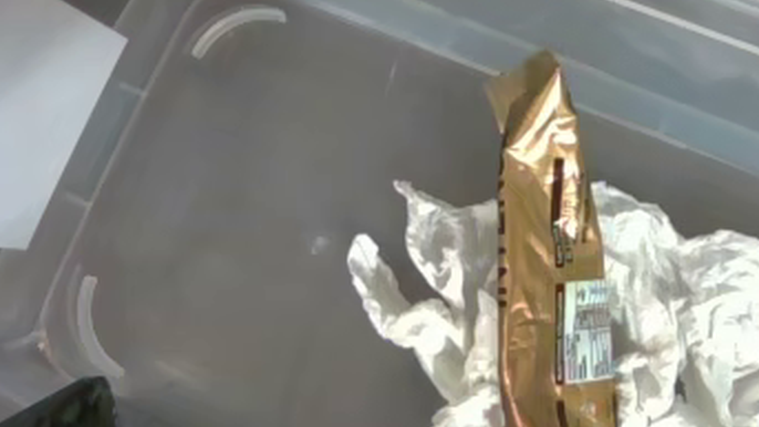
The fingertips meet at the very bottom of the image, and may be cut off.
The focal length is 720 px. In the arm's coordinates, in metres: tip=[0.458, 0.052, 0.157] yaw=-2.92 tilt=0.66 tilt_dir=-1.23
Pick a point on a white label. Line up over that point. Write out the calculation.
White label: at (589, 363)
Where the gripper would land: (505, 355)
Gap right in the picture ≈ 0.024 m
Gap up in the picture ≈ -0.002 m
Picture right, in the arm's axes = (cos(yaw), sin(yaw)) = (cos(-2.92), sin(-2.92)) = (-0.976, -0.220)
Picture up, in the arm's axes = (-sin(yaw), cos(yaw)) = (0.220, -0.976)
Move = gap right · picture right + gap up · picture up = 0.024 · (-0.976, -0.220) + (-0.002) · (0.220, -0.976) = (-0.024, -0.003) m
Goal = tip + move = (0.458, 0.052) + (-0.024, -0.003) = (0.434, 0.049) m
Distance to move = √((-0.024)² + (-0.003)²) = 0.024 m
Lined up already (within 0.02 m)? 0.024 ≥ 0.02, so no
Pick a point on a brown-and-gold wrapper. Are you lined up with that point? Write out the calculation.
Brown-and-gold wrapper: at (554, 315)
Where the gripper would land: (505, 355)
Gap right in the picture ≈ 0.014 m
Gap up in the picture ≈ 0.011 m
Picture right, in the arm's axes = (cos(yaw), sin(yaw)) = (cos(-2.92), sin(-2.92)) = (-0.976, -0.220)
Picture up, in the arm's axes = (-sin(yaw), cos(yaw)) = (0.220, -0.976)
Move = gap right · picture right + gap up · picture up = 0.014 · (-0.976, -0.220) + 0.011 · (0.220, -0.976) = (-0.011, -0.014) m
Goal = tip + move = (0.458, 0.052) + (-0.011, -0.014) = (0.447, 0.038) m
Distance to move = √((-0.011)² + (-0.014)²) = 0.018 m
Lined up (within 0.02 m)? 0.018 < 0.02, so yes
